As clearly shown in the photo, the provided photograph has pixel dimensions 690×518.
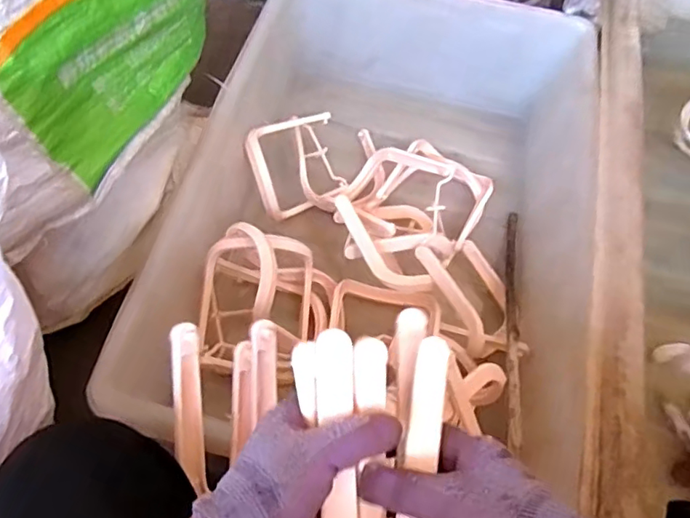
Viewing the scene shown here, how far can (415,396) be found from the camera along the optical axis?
1.251 ft

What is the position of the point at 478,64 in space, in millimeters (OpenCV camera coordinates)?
(278, -406, 1161)

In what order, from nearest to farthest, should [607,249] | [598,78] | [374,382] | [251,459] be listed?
[251,459], [374,382], [607,249], [598,78]

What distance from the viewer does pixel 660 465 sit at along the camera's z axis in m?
0.79

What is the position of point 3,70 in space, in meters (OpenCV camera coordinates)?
(-0.315, -0.174, 0.490)

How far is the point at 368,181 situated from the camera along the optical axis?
1.02 metres

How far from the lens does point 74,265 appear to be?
74.9 centimetres

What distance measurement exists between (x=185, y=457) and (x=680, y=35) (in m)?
1.31

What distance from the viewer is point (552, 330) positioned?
793mm

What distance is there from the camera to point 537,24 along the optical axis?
107.3 centimetres

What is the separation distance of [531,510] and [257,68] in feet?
2.64

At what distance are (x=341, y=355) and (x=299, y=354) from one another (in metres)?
0.03

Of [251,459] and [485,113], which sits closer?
[251,459]

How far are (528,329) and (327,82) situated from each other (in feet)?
2.20

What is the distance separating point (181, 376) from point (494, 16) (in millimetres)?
963

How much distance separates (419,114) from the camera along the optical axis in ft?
3.90

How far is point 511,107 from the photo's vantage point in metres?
1.19

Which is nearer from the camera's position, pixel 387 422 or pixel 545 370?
pixel 387 422

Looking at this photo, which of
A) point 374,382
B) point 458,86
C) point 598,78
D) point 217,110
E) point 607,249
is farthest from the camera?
point 458,86

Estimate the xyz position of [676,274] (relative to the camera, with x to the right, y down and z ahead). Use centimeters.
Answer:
(55.5, 2.6, 95.1)

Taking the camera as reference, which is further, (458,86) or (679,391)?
(458,86)

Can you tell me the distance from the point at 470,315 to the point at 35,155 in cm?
58.6

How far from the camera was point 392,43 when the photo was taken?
114.6cm
